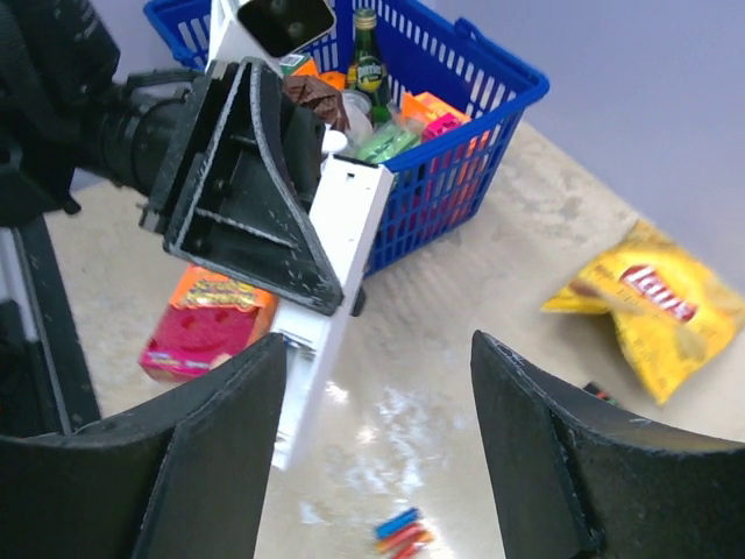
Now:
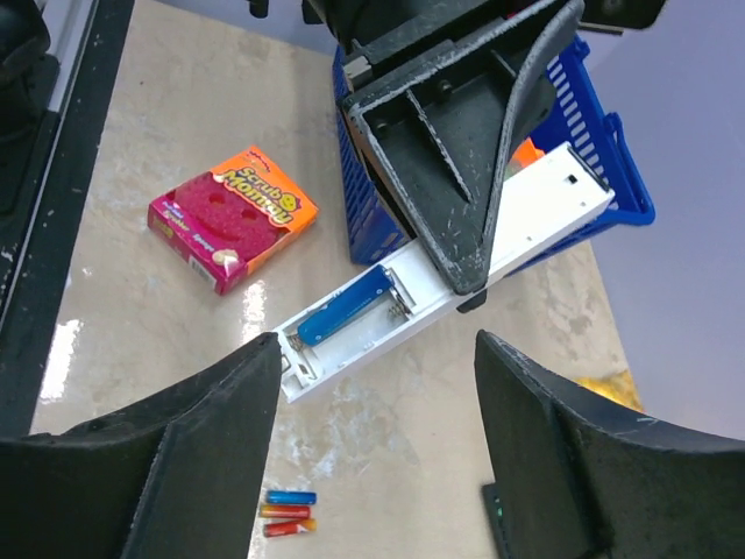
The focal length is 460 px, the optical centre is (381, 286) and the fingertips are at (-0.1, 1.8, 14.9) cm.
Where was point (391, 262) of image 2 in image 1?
[277, 324]
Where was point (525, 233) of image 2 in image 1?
[346, 238]
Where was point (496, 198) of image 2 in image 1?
[307, 232]
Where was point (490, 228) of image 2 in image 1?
[318, 255]
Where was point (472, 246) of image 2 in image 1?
[314, 276]
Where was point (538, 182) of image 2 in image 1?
[331, 194]
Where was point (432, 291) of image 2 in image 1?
[316, 324]
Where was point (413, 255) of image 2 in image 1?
[288, 308]
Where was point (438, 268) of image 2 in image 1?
[307, 307]
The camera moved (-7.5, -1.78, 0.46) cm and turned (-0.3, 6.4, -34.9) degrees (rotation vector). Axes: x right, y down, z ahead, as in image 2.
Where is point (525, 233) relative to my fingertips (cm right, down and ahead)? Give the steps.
In image 1: (346, 238)
Lens distortion: small
With the camera's turn undone = (346, 238) rotated by (0.3, -6.4, 34.9) degrees = (332, 208)
Parallax in x = 332 - 525 = -193 px
Pixels from centre = 332 - 381 = -49 px
Depth = (focal length × move right - pixels from centre × move ahead) / parallax = (460 × (-7.5) - (-49) × 0.46) / (-193) = (-3450 - (-22.54)) / (-193) = -3427.46 / (-193) = 17.8 cm
Right of the camera = (x - centre x) × depth / focal length = (525 - 381) × 17.8 / 460 = 5.6 cm
Down from the camera = (y - centre y) × depth / focal length = (233 - 286) × 17.8 / 460 = -2.1 cm
Offset = (right, down, depth) - fingertips = (5.6, -2.1, 17.8) - (-0.1, 1.8, 14.9) = (5.7, -3.9, 2.9) cm
Would closing now pinch that exact spot? no
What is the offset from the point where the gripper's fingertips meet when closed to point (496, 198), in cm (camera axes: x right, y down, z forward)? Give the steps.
In image 1: (307, 232)
Lens distortion: small
With the camera's turn undone = (307, 232) rotated by (0.3, -6.4, 34.9) degrees = (303, 180)
Parallax in x = 303 - 496 = -193 px
Pixels from centre = 303 - 381 = -78 px
Depth = (focal length × move right - pixels from centre × move ahead) / parallax = (460 × (-7.5) - (-78) × 0.46) / (-193) = (-3450 - (-35.88)) / (-193) = -3414.12 / (-193) = 17.7 cm
Right of the camera = (x - centre x) × depth / focal length = (496 - 381) × 17.7 / 460 = 4.4 cm
Down from the camera = (y - centre y) × depth / focal length = (198 - 286) × 17.7 / 460 = -3.4 cm
Offset = (right, down, depth) - fingertips = (4.4, -3.4, 17.7) - (-0.1, 1.8, 14.9) = (4.5, -5.2, 2.8) cm
Would closing now pinch that exact spot? no
